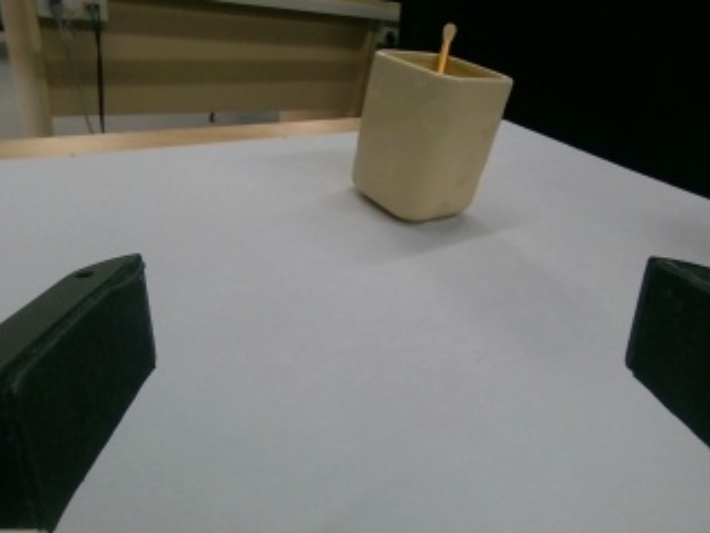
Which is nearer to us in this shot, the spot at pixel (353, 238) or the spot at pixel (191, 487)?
The spot at pixel (191, 487) is nearer.
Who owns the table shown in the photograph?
The photograph cannot reveal that.
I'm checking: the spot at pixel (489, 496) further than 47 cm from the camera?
no
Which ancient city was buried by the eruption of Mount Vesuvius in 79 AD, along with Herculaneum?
The city of Pompeii was buried by that eruption.
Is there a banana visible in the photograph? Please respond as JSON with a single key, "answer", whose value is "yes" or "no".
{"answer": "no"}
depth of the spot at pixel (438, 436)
Somewhere near 20.9 cm.
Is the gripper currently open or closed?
It is open.
